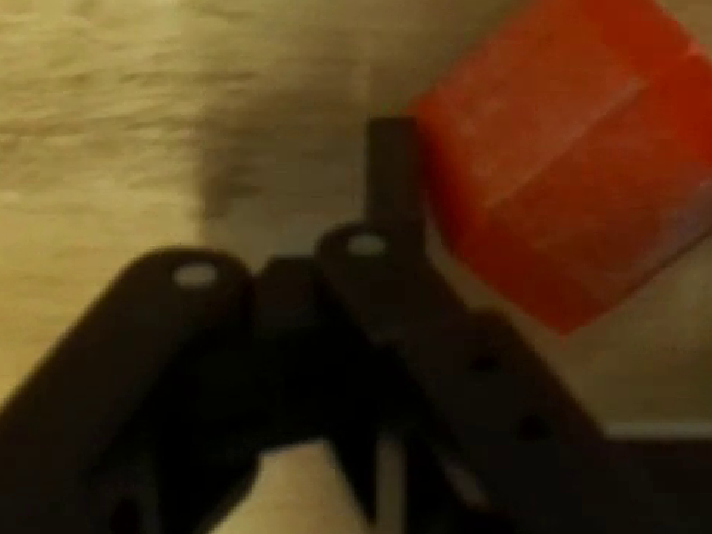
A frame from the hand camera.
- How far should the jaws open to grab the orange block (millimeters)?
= 43
